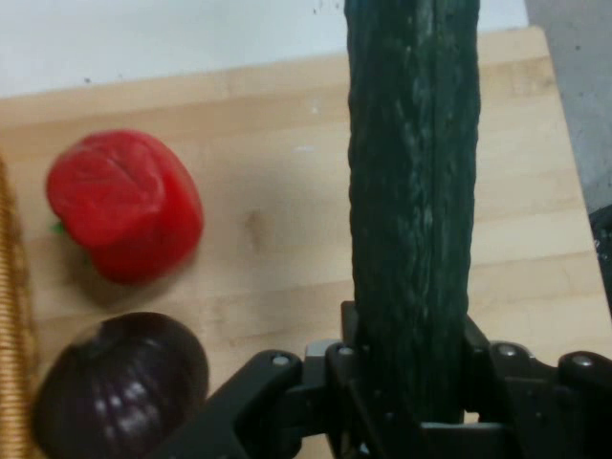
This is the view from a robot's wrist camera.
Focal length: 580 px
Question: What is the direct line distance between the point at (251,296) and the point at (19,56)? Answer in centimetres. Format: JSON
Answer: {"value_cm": 21.3}

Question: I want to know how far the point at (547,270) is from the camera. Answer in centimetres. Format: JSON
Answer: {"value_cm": 31.7}

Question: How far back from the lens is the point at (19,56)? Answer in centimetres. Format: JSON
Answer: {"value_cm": 36.4}

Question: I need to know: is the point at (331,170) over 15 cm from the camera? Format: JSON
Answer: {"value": true}

